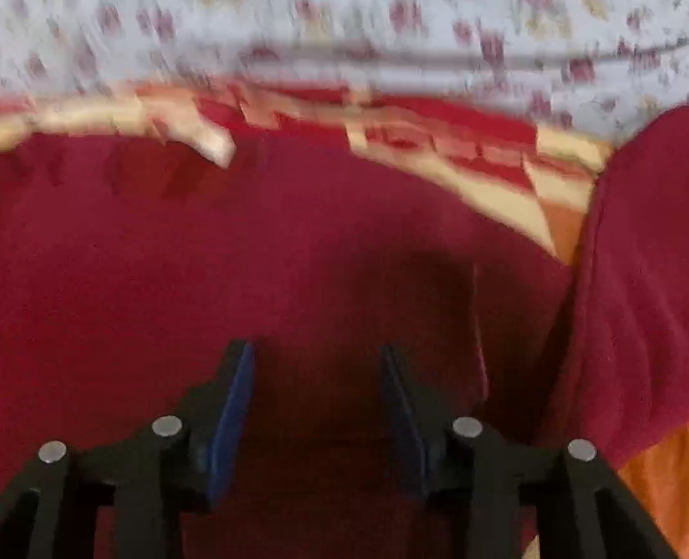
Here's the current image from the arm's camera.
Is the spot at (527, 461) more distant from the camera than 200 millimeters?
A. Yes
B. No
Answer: B
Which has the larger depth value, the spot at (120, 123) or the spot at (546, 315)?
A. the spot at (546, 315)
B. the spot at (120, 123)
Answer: B
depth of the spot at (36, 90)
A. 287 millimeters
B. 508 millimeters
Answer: A
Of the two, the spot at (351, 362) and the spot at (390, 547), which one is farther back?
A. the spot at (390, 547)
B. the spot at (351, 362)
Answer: B
